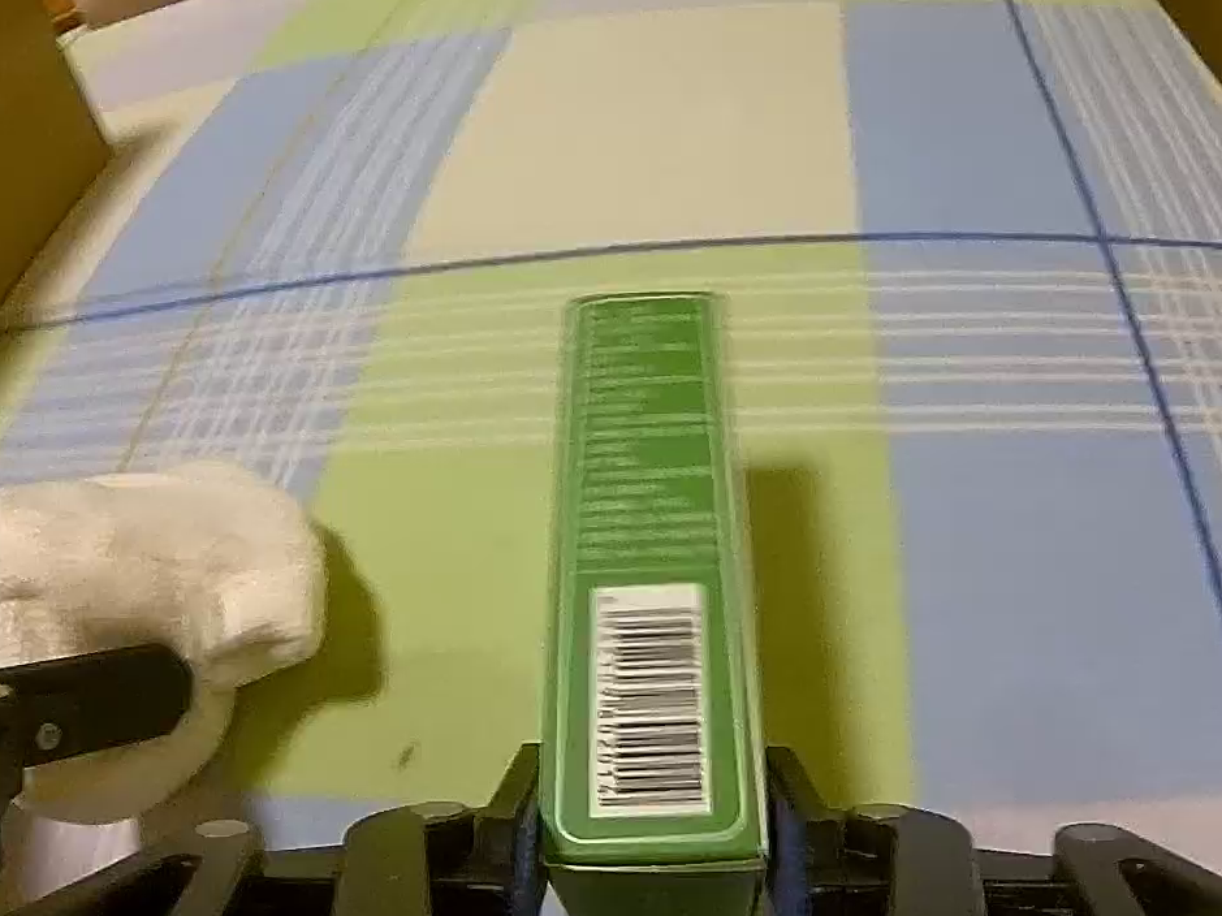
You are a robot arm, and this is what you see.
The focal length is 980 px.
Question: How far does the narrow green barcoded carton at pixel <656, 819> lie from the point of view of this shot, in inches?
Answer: 4.4 inches

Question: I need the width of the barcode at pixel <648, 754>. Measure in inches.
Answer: 0.5 inches

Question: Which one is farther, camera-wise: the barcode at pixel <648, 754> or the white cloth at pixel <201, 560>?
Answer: the white cloth

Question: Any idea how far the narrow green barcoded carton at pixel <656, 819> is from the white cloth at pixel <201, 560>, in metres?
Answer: 0.132 metres

